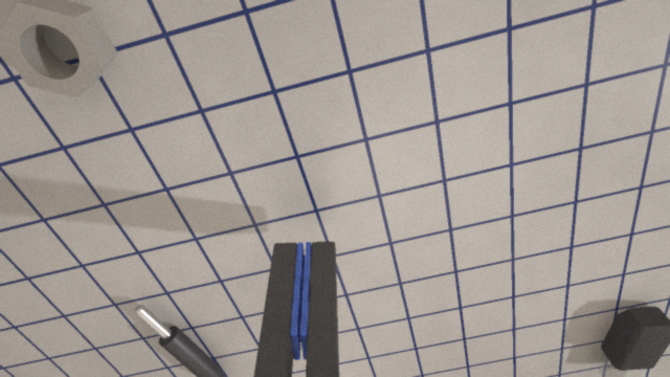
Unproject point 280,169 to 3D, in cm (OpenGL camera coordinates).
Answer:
(-1.7, 0.6, -12.8)

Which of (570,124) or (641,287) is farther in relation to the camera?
(641,287)

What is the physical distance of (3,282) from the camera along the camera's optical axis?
0.148m

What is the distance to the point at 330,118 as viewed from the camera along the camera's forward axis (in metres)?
0.119

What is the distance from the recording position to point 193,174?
127 millimetres

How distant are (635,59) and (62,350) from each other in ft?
0.740

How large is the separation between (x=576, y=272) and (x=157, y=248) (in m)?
0.155

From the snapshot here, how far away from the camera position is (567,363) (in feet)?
0.638

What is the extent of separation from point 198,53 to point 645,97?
12.6 centimetres

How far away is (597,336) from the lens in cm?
18.4

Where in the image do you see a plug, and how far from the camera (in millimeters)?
(634, 341), 166 millimeters

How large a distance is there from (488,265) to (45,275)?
0.523ft

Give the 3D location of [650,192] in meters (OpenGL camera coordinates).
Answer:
(0.106, -0.001, -0.140)

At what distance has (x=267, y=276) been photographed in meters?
0.153

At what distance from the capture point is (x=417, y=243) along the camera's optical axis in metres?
0.148

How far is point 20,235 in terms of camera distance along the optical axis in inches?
5.39

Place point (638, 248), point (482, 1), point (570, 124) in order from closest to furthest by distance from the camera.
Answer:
point (482, 1)
point (570, 124)
point (638, 248)
